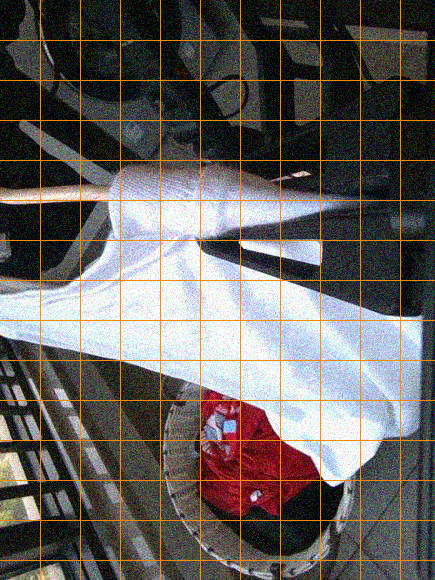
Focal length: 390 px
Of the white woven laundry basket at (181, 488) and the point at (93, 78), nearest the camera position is the white woven laundry basket at (181, 488).
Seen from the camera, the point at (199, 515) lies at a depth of 30.8in.
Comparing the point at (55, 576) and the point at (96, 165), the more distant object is the point at (96, 165).
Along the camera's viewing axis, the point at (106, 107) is 54.7in out.
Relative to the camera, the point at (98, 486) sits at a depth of 38.7in.
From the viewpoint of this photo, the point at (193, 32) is 59.9in away.
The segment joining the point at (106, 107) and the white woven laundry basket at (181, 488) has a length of 49.5in.
